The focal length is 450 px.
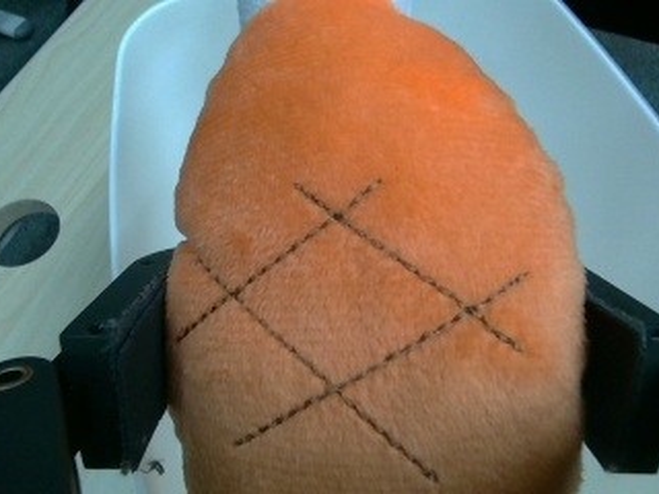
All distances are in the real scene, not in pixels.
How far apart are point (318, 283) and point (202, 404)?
2.6cm

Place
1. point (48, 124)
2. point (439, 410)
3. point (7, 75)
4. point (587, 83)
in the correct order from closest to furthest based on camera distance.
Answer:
point (439, 410), point (587, 83), point (48, 124), point (7, 75)

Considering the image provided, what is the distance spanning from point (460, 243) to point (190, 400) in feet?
0.156

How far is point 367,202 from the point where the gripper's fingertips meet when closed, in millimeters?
50

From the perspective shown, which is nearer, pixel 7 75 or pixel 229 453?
pixel 229 453

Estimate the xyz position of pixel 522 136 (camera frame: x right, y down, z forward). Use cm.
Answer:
(2.9, -1.7, 7.0)

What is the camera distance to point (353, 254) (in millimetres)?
66

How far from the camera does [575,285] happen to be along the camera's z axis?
68 millimetres

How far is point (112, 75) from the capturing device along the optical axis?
341 millimetres

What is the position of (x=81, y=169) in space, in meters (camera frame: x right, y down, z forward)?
(-0.173, -0.054, 0.303)

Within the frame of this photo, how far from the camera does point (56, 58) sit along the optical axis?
1.125 ft

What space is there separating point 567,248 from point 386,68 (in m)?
0.039

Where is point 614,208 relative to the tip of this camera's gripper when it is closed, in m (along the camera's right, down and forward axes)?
(0.112, -0.023, 0.073)

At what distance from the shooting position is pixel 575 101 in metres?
0.194

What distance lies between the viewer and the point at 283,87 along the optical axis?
71mm

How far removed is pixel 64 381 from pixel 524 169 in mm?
75

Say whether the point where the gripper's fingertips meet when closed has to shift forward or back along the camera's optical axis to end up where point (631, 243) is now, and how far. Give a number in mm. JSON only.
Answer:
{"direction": "forward", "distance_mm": 70}

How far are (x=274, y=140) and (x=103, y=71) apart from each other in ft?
1.124

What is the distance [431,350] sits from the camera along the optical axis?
2.47 inches

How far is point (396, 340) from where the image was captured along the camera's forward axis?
6.3 cm

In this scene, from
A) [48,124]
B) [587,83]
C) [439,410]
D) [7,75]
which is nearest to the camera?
[439,410]

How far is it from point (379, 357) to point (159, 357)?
1.52 inches

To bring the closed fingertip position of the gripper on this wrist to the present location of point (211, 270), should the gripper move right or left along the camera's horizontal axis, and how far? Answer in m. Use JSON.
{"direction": "left", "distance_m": 0.023}

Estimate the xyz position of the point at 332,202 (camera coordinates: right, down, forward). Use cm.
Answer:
(0.0, -0.7, 6.7)

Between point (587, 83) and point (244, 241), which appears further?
point (587, 83)

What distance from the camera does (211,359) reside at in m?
0.067

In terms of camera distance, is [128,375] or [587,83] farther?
[587,83]
